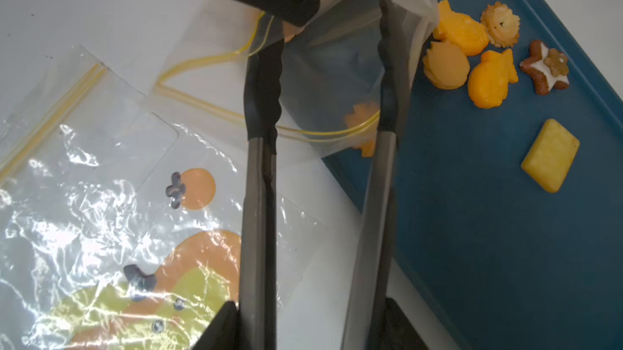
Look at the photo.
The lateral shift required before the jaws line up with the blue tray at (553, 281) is 0.21 metres to the right.
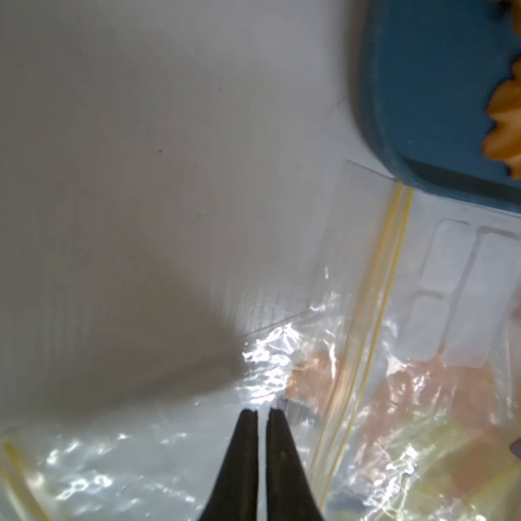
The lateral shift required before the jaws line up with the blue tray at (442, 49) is 0.06 metres to the right.
